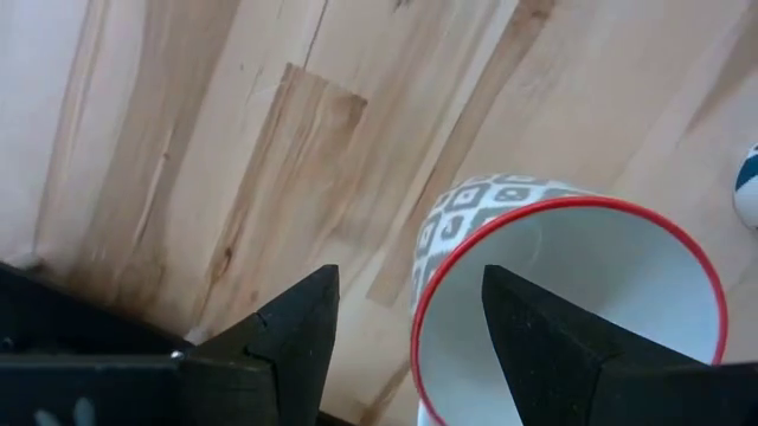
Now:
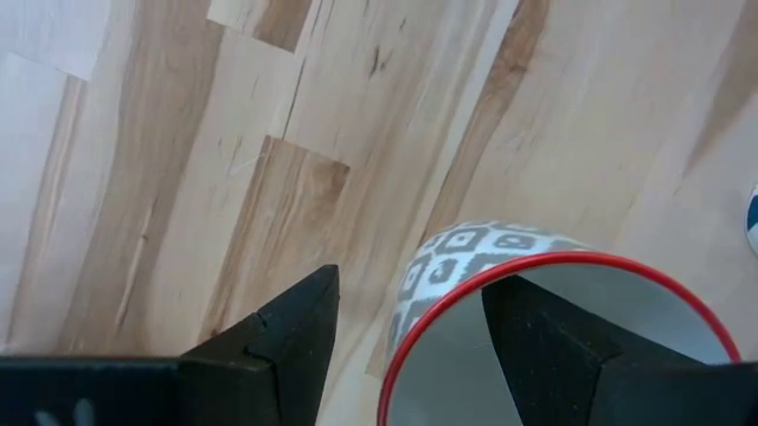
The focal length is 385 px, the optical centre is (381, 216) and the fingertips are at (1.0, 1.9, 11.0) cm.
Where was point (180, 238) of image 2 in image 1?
[199, 159]
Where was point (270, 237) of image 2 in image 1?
[286, 164]
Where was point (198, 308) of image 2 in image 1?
[213, 230]
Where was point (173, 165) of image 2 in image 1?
[195, 85]
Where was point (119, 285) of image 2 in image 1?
[139, 200]
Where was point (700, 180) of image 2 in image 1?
[699, 139]
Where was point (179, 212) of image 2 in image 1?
[199, 134]
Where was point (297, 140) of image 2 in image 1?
[318, 70]
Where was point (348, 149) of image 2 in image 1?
[367, 83]
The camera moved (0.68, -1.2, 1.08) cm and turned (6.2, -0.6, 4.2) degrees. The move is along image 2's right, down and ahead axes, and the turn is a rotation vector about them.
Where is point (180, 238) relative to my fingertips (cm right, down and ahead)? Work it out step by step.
In image 1: (199, 159)
Lens distortion: small
Corrected for the turn = (199, 159) rotated by (-6.2, 0.6, -4.2) degrees = (203, 214)
Shift in y = 214 − 238 = -24 px
Pixels from centre = 214 − 216 = -2 px
Depth = (focal length × move down − pixels from centre × move ahead) ÷ shift = (385 × (-1.2) − (-2) × 1.08) ÷ (-24) = (-462 − (-2.16)) ÷ (-24) = -459.84 ÷ (-24) = 19.2 cm
Right of the camera = (x − centre x) × depth ÷ focal length = (180 − 381) × 19.2 ÷ 385 = -10.0 cm
Down from the camera = (y − centre y) × depth ÷ focal length = (238 − 216) × 19.2 ÷ 385 = 1.1 cm
Offset = (right, down, depth) − fingertips = (-10.0, 1.1, 19.2) − (1.0, 1.9, 11.0) = (-11.0, -0.8, 8.2) cm
Is that point where the fingertips would close? no
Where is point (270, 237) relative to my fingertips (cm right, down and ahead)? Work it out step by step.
In image 1: (286, 164)
Lens distortion: small
Corrected for the turn = (286, 164) rotated by (-6.2, 0.6, -4.2) degrees = (289, 213)
Shift in y = 213 − 237 = -24 px
Pixels from centre = 213 − 216 = -3 px
Depth = (focal length × move down − pixels from centre × move ahead) ÷ shift = (385 × (-1.2) − (-3) × 1.08) ÷ (-24) = (-462 − (-3.24)) ÷ (-24) = -458.76 ÷ (-24) = 19.1 cm
Right of the camera = (x − centre x) × depth ÷ focal length = (270 − 381) × 19.1 ÷ 385 = -5.5 cm
Down from the camera = (y − centre y) × depth ÷ focal length = (237 − 216) × 19.1 ÷ 385 = 1.0 cm
Offset = (right, down, depth) − fingertips = (-5.5, 1.0, 19.1) − (1.0, 1.9, 11.0) = (-6.5, -0.9, 8.1) cm
Is that point where the fingertips would close? no
